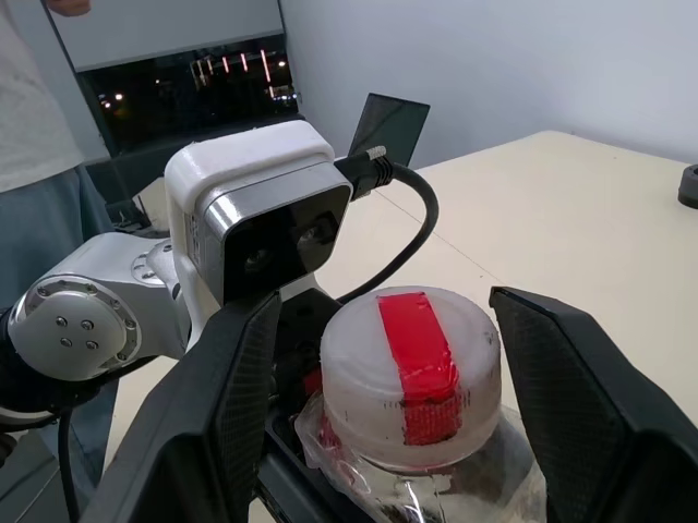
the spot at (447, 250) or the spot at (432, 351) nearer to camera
It looks like the spot at (432, 351) is nearer.

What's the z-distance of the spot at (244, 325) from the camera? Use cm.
The depth is 7.7 centimeters.

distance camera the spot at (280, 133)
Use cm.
Close to 11.9 centimeters.

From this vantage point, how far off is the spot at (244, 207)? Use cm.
I'd estimate 10.1 centimeters.

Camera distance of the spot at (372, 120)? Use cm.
It's 98.3 centimeters away.

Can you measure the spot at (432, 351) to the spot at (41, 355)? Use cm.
roughly 20.1 centimeters

